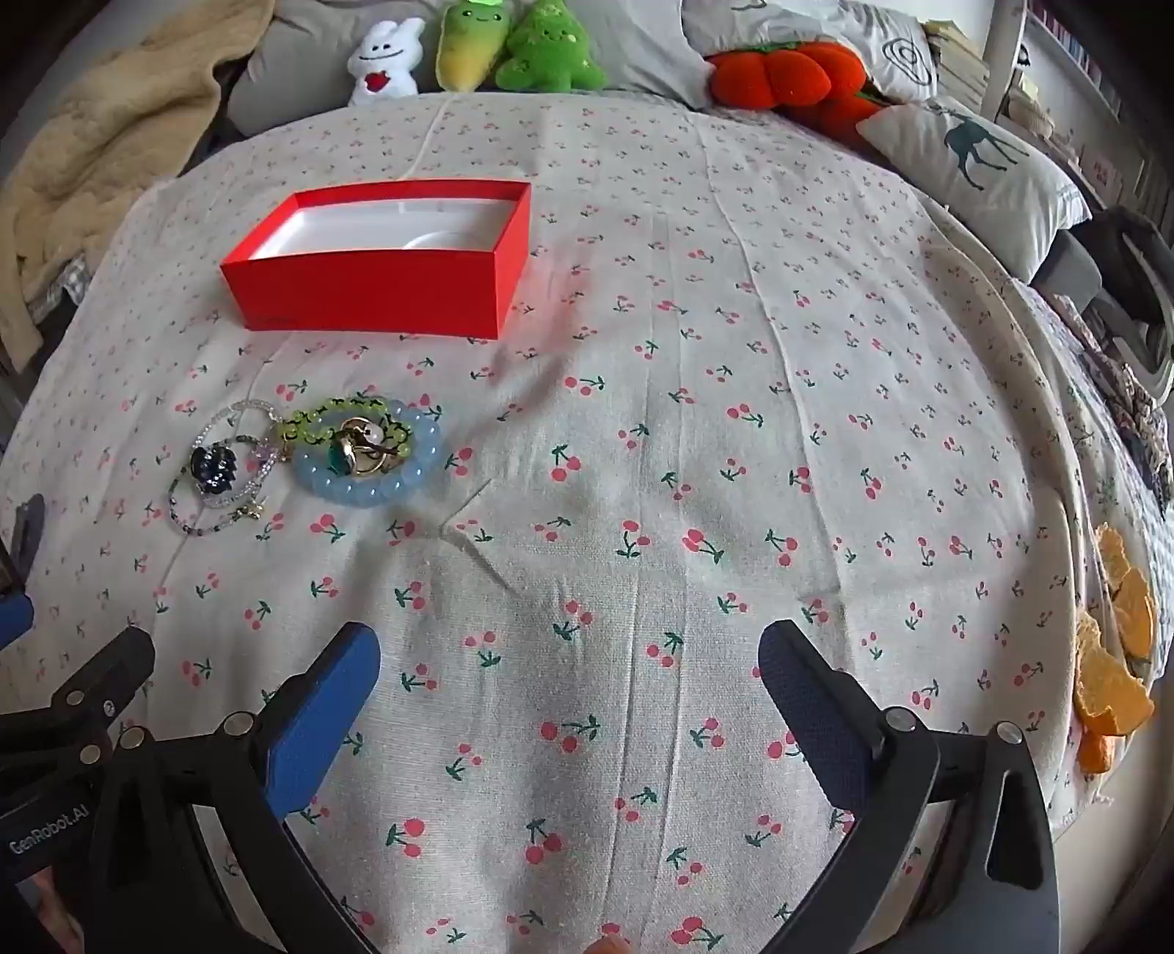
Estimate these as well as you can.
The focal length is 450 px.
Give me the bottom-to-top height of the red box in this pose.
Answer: It's 6.1 cm tall.
